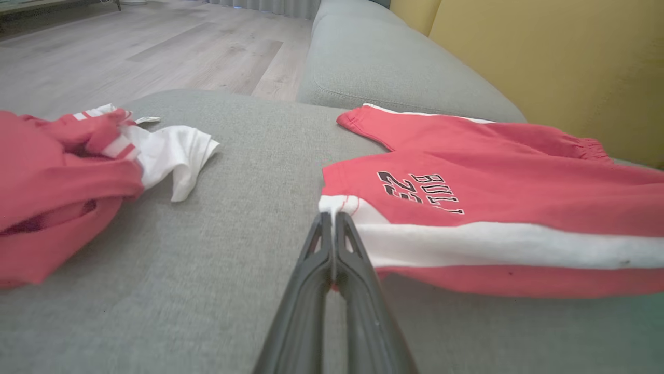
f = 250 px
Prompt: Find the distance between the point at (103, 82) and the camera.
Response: roughly 1072 mm

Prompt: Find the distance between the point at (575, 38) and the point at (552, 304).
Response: roughly 698 mm

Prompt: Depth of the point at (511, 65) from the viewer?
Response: roughly 722 mm

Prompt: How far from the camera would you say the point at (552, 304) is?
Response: roughly 168 mm

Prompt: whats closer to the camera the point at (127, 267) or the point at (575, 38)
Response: the point at (127, 267)

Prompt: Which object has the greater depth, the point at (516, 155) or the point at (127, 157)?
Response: the point at (516, 155)

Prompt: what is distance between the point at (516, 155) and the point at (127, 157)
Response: roughly 291 mm

